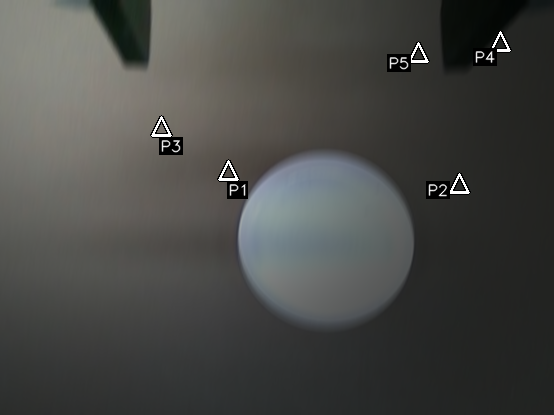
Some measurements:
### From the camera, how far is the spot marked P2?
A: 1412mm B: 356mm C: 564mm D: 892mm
C

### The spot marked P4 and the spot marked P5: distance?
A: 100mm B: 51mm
A

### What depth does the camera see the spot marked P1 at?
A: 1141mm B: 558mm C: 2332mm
B

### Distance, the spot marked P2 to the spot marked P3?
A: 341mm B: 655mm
A

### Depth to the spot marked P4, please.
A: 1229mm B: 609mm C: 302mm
B

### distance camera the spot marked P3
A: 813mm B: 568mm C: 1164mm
B

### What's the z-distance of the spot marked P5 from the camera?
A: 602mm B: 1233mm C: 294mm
A

